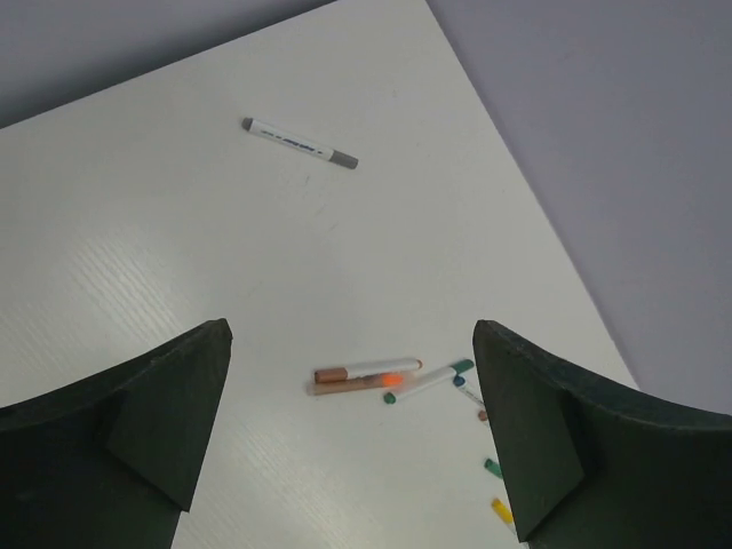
Q1. What about the grey cap at (341, 159), within 300 mm of the jaw tips?
A1. no

